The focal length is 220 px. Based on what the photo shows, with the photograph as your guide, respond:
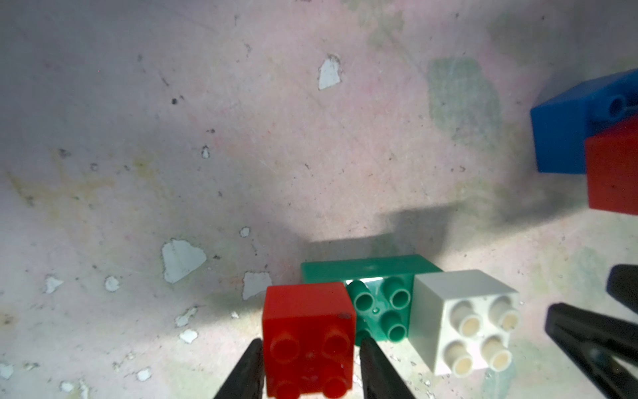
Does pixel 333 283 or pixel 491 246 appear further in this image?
pixel 491 246

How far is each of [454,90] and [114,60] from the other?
13.6 centimetres

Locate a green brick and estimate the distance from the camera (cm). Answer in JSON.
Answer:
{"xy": [376, 300], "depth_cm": 9.5}

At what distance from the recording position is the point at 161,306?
4.06 inches

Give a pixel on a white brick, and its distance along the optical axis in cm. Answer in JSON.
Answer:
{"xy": [466, 321], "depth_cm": 8.0}

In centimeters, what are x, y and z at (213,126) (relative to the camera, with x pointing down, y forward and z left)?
(-3.2, 8.9, 3.9)

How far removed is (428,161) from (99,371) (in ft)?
0.60

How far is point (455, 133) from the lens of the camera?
0.10 meters

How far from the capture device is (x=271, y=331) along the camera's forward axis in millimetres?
73

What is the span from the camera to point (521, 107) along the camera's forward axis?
0.344 ft

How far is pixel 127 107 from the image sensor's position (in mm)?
84

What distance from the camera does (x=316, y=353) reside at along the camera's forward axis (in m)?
0.07

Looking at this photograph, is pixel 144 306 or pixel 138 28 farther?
pixel 144 306

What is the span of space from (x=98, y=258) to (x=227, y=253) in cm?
5.2

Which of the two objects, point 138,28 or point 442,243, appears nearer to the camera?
point 138,28

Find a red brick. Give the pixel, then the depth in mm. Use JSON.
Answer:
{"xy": [309, 341], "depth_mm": 74}

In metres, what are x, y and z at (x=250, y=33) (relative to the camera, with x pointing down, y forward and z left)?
(-0.063, 0.084, 0.023)

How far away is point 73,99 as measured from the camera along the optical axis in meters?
0.08

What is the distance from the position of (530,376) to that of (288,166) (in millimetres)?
205

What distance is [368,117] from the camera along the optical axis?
3.80 inches
